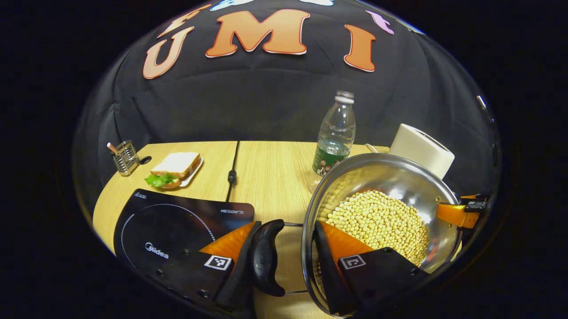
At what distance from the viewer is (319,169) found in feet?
0.82

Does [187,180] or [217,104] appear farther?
[217,104]

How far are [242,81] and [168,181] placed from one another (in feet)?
1.34

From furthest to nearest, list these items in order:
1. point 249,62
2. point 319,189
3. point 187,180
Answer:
point 249,62 > point 187,180 > point 319,189

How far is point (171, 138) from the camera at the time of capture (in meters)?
0.50

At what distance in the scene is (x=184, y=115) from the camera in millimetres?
443

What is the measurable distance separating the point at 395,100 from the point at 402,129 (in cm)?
16.5

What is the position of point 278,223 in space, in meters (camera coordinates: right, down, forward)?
(-0.004, 0.070, 0.129)

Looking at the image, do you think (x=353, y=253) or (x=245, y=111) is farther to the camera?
(x=245, y=111)

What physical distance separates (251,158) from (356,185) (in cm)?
29.3

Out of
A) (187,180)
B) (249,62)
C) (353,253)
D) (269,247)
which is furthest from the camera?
(249,62)

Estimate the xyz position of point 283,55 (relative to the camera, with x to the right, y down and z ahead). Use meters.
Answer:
(0.000, -0.393, 0.338)

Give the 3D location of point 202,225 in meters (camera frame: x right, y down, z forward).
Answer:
(-0.115, 0.103, 0.157)

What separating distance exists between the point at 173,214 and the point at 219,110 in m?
0.43

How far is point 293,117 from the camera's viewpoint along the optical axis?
0.49 meters

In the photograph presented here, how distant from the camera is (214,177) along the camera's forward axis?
31.6 cm

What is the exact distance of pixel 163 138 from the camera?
49.3 centimetres

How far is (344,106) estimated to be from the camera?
191 mm

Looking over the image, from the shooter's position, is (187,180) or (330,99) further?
(330,99)

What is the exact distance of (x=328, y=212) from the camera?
173mm

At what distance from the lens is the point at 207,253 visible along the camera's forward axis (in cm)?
6.9

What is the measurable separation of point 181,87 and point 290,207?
59.9cm

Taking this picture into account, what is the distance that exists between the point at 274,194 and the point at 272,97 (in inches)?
14.12
